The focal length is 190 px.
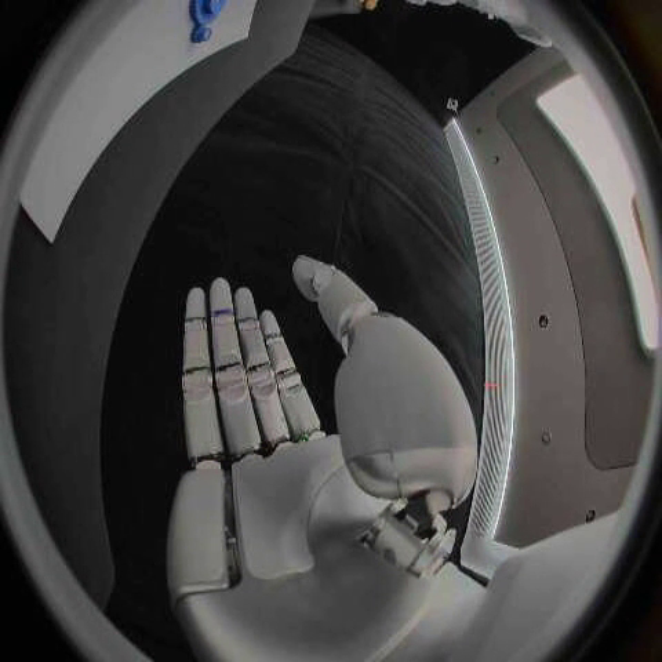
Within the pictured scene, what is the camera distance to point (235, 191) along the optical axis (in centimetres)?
52.9

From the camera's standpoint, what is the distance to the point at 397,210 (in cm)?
86.4

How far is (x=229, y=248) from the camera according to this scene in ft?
1.662

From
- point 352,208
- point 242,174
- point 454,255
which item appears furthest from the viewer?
point 454,255

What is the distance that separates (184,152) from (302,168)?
22.69 inches

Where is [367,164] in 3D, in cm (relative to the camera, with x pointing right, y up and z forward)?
(22.8, 71.2, 83.3)

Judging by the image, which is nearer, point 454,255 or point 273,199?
point 273,199

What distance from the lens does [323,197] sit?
2.240 ft

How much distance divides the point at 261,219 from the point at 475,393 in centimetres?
136.0

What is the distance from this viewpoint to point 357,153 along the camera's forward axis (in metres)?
0.818

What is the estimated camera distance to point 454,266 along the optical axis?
39.90 inches

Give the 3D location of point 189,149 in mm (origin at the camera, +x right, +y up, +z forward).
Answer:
(-224, 242, 204)

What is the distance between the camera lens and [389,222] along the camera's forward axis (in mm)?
821

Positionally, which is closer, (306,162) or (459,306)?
(306,162)

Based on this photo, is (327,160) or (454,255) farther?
(454,255)

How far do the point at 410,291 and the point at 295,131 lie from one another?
810 mm

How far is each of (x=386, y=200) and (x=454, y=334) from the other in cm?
69.0

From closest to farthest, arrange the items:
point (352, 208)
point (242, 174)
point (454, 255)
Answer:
point (242, 174), point (352, 208), point (454, 255)

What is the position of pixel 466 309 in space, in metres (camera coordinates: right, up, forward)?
(0.919, 0.111, 1.001)

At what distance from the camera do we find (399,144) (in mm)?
1026

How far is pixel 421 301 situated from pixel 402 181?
62.2 centimetres

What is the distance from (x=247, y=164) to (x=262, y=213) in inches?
7.68

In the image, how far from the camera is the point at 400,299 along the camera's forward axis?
0.771 metres
